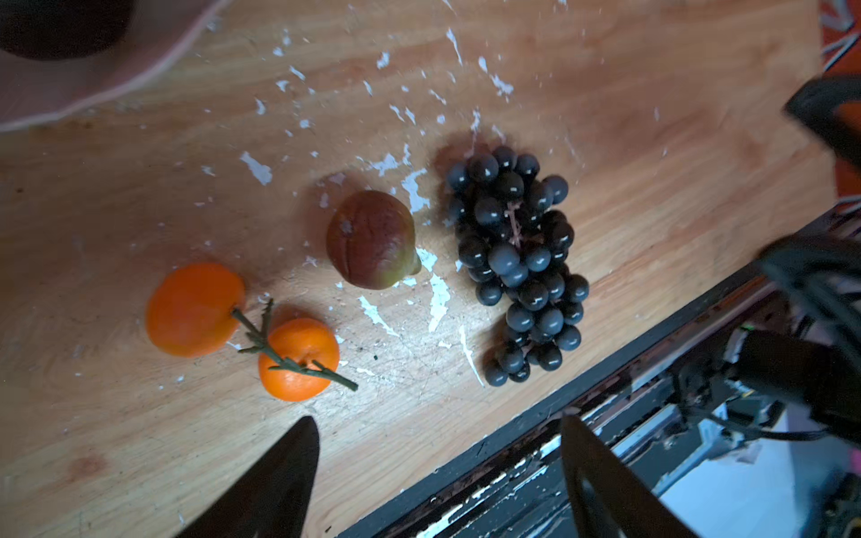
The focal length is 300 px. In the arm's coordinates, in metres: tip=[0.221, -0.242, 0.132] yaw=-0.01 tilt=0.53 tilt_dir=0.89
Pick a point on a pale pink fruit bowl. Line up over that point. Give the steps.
Pale pink fruit bowl: at (159, 38)
Where the gripper would land: (376, 328)
Offset right in the image ≈ -0.093 m
Offset up in the image ≈ 0.133 m
Image right, in the arm's axes = (cos(yaw), sin(yaw)) = (cos(-0.01), sin(-0.01)) = (1.000, -0.010)
Image up, in the arm's axes = (-sin(yaw), cos(yaw)) = (0.010, 1.000)
Move = offset right × image right + offset up × image up = -0.093 × (1.000, -0.010) + 0.133 × (0.010, 1.000) = (-0.092, 0.134) m
Target = tip + move = (0.221, -0.242) + (-0.092, 0.134) = (0.129, -0.108) m
Distance to move = √((-0.092)² + 0.134²) = 0.163 m
Lined up to begin with (within 0.02 m)? 0.163 ≥ 0.02, so no
